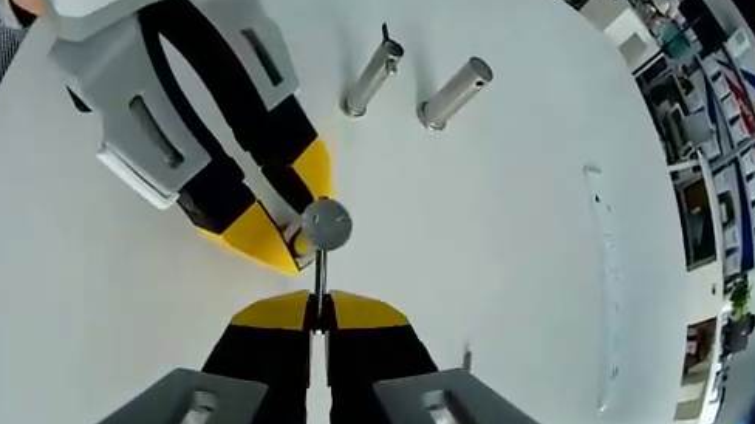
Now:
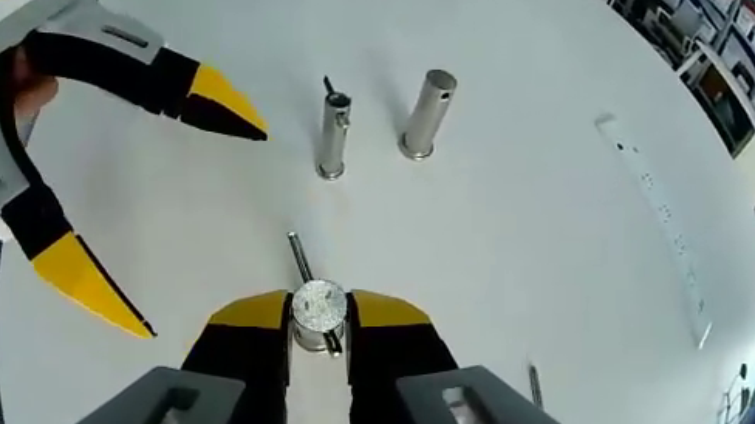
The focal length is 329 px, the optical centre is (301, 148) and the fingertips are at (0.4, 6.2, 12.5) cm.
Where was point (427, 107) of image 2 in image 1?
[458, 87]
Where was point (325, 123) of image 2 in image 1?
[370, 64]
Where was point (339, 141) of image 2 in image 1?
[374, 85]
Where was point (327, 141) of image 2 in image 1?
[364, 81]
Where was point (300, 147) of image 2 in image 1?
[331, 78]
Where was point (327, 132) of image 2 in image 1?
[368, 73]
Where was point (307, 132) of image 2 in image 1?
[341, 68]
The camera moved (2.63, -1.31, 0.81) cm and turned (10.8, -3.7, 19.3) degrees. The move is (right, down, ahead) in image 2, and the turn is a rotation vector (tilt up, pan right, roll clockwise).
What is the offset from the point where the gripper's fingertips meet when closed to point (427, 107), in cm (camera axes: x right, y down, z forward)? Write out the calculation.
Match in image 1: (458, 87)
Lens distortion: too large to triangulate
Depth by eye: about 18.7 cm
Right of the camera: about 7.6 cm
Down from the camera: about -2.5 cm
Offset = (right, down, depth) - fingertips = (7.6, -2.5, 18.7) - (0.4, 6.2, 12.5) = (7.2, -8.7, 6.2) cm
Between the fingers? no
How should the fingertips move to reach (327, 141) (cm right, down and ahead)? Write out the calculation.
Match in image 1: (364, 81)
Lens distortion: small
With the camera's turn undone = (364, 81) rotated by (-10.8, 3.7, -19.3) degrees = (369, 122)
Disparity in x = 369 - 327 = 42 px
Pixels from centre = 369 - 301 = 68 px
Depth = (focal length * move right - pixels from centre * move ahead) / disparity = (329 * 2.63 - 68 * 0.81) / 42 = (865.27 - 55.08) / 42 = 810.19 / 42 = 19.3 cm
Right of the camera = (x - centre x) * depth / focal length = (327 - 301) * 19.3 / 329 = 1.5 cm
Down from the camera = (y - centre y) * depth / focal length = (141 - 148) * 19.3 / 329 = -0.4 cm
Offset = (right, down, depth) - fingertips = (1.5, -0.4, 19.3) - (0.4, 6.2, 12.5) = (1.1, -6.6, 6.8) cm
Between the fingers? no
